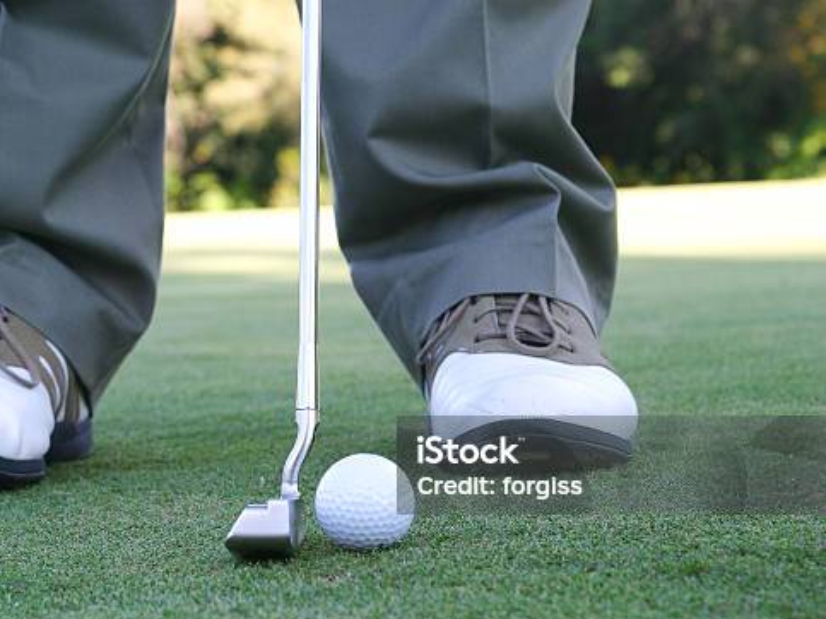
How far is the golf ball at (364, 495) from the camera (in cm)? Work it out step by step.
Edges: (314, 501), (415, 501)
Physical size ~ 7.2 cm
Size in the image = 415 - 314 = 101 px
Focal length ~ 1400 px
Depth = focal length * physical size / size in the image = 1400 * 7.2 / 101 = 99.8 cm
